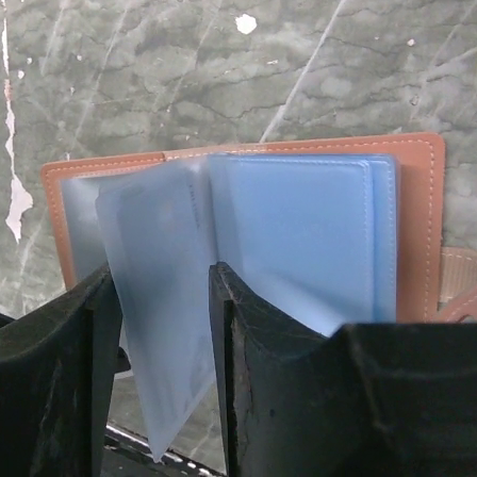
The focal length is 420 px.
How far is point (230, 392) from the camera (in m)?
0.099
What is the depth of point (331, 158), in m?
0.152
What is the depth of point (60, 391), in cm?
7.5
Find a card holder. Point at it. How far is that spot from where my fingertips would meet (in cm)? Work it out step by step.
Where the fingertips would meet: at (173, 265), depth ~ 14.9 cm
Card holder: at (154, 211), depth ~ 15.3 cm
Ahead = object depth - fingertip depth = 15.3 - 14.9 = 0.4 cm
Right of the fingertips ~ -0.7 cm
Down from the fingertips ~ -1.9 cm
Straight-line distance = sqrt(ahead**2 + right**2 + down**2) = sqrt(0.4**2 + (-0.7)**2 + (-1.9)**2) = 2.1 cm
